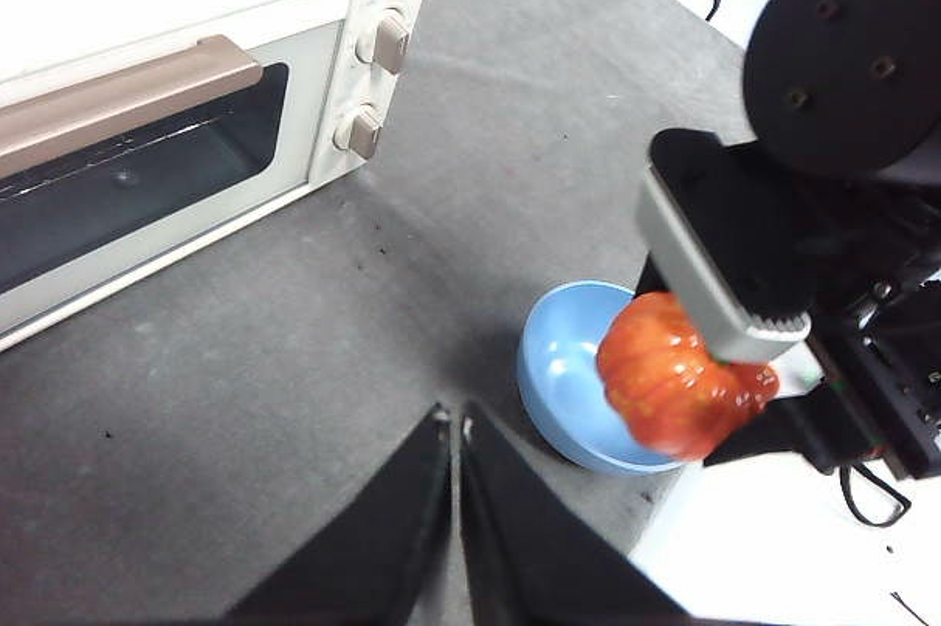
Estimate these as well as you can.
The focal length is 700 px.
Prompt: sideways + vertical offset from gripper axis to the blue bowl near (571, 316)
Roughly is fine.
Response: It's 8 cm to the right and 15 cm down in the gripper's frame.

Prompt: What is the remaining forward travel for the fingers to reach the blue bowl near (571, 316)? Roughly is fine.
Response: Close to 34 cm.

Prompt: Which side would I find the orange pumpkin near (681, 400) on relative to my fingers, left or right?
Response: Right!

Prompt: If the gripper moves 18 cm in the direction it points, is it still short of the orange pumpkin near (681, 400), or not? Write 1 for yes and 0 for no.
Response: 0

